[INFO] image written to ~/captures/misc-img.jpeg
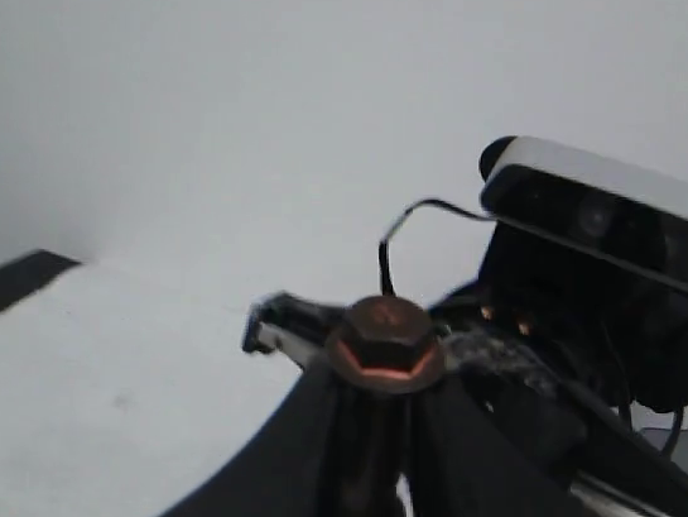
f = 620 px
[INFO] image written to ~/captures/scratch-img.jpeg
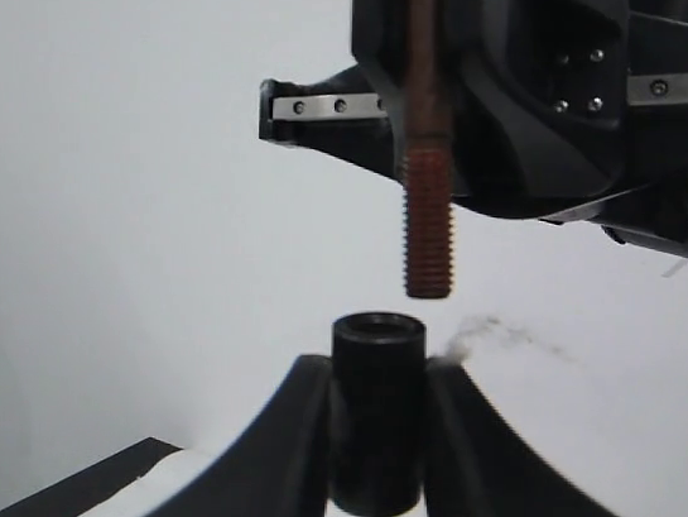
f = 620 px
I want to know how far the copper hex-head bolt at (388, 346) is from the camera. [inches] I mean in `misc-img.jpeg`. 4.0 inches
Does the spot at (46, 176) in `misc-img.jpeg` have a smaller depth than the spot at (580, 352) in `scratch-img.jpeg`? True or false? false
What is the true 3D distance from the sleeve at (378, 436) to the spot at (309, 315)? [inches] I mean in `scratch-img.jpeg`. 24.2 inches
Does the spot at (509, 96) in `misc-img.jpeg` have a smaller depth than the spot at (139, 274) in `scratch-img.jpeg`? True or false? true
